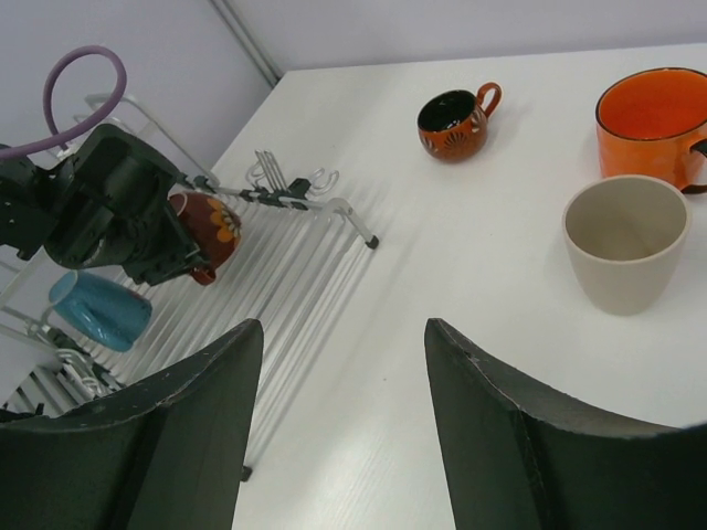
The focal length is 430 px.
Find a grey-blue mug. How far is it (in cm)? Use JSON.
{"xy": [99, 309], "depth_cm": 53.5}
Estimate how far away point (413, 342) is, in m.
0.440
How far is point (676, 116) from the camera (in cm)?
38.4
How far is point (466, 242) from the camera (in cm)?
47.7
